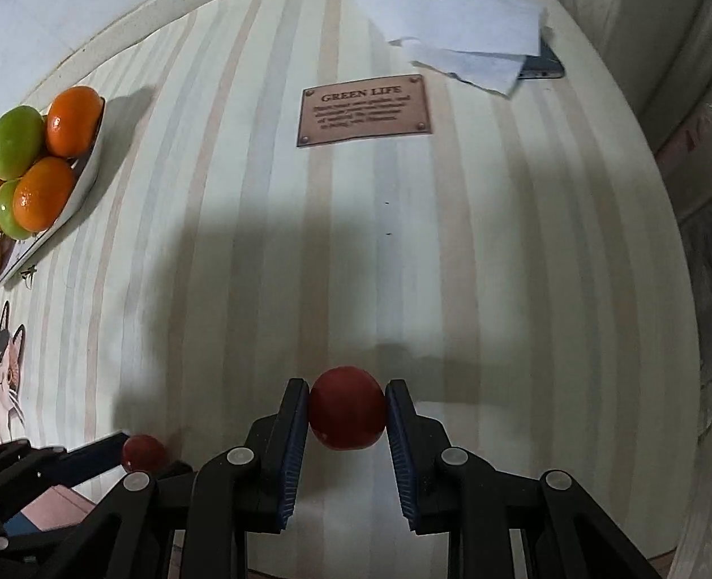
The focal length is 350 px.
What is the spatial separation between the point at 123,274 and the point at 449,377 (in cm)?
20.0

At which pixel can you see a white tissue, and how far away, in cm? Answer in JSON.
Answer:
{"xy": [453, 23], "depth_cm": 15.2}

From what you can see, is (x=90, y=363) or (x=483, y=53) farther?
(x=90, y=363)

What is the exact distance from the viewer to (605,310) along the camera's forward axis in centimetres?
12.8

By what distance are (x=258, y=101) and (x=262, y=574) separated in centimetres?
27.5

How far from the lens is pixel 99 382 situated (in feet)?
0.575

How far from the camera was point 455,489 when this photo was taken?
0.222ft

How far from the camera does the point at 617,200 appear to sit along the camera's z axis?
5.40 inches

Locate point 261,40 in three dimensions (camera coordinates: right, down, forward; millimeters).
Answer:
(-72, -197, 218)

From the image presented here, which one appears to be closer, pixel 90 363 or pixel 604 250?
pixel 604 250

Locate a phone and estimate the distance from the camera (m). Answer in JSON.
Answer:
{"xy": [544, 64], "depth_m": 0.157}

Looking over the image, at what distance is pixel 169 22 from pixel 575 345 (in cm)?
48.0

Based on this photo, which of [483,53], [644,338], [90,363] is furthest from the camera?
[90,363]

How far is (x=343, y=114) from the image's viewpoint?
0.589ft

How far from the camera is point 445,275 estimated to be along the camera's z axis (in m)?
0.147

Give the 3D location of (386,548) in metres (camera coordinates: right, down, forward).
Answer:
(0.014, 0.114, 0.123)

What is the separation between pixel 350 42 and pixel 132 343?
239 mm

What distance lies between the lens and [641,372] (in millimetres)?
117

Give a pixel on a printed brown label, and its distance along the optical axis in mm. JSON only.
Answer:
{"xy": [363, 111], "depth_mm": 178}

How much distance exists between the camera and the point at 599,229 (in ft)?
0.448

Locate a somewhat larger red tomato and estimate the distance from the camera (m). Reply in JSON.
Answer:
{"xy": [348, 408], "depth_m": 0.108}
